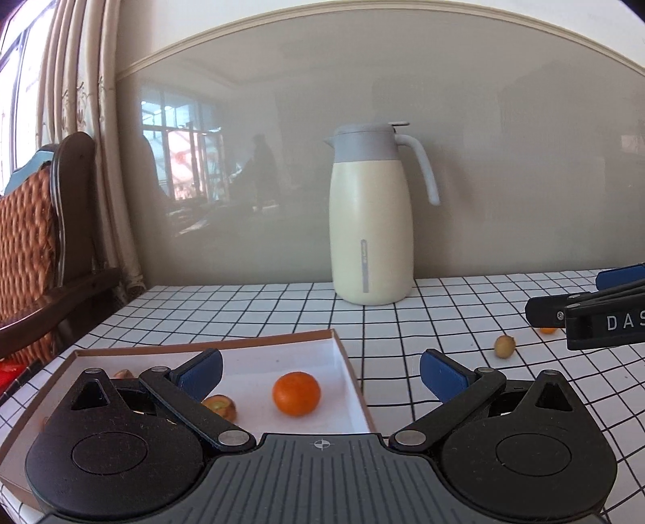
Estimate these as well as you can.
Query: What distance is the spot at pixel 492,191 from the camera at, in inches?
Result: 19
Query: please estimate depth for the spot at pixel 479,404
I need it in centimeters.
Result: 7
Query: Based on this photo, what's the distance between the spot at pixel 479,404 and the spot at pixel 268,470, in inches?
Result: 2
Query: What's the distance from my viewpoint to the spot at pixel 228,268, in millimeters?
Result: 625
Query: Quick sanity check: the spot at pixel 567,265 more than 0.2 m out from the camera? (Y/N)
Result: Y
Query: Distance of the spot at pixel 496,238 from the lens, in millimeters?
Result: 520
